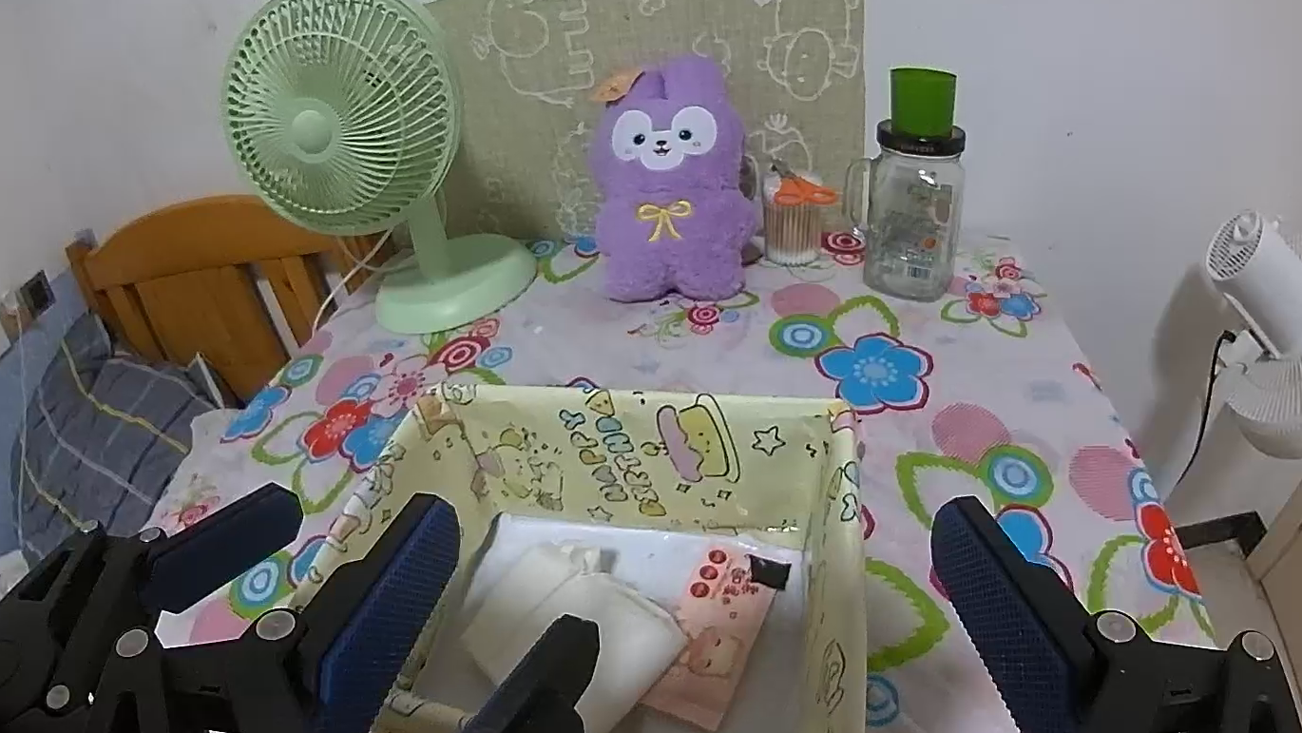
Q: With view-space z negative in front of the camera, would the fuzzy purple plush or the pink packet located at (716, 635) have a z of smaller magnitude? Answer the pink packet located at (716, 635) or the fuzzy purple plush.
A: the pink packet
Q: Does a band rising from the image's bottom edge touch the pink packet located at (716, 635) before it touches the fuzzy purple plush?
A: yes
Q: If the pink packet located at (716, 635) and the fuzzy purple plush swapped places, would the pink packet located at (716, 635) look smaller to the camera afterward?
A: yes
